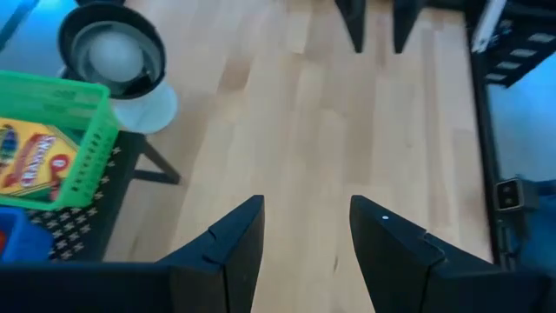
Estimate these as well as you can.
Q1. Please tell me how far I should go up or down in the gripper's frame to center on the green basket at pixel (58, 103).
A1. Up: 1.6 centimeters.

Q2. What planar move lines the claw up with the blue basket at pixel (29, 239), no forward motion?
A: right: 21.6 centimeters, down: 8.4 centimeters
B: right: 21.6 centimeters, up: 8.4 centimeters
C: left: 21.6 centimeters, up: 8.4 centimeters
D: left: 21.6 centimeters, down: 8.4 centimeters
A2. D

Q3. Is the green basket at pixel (58, 103) positioned to the left or right of the gripper in this frame?
A: right
B: left
A3. B

Q4. Approach-axis distance from fingertips to the blue basket at pixel (29, 239), please.
A: 5.0 centimeters
B: 2.6 centimeters
C: 9.5 centimeters
A4. C

Q5. Report the distance the green basket at pixel (58, 103) lies ahead of the fingertips along the gripper's heading.
A: 16.4 centimeters
B: 33.8 centimeters
C: 69.6 centimeters
A5. A

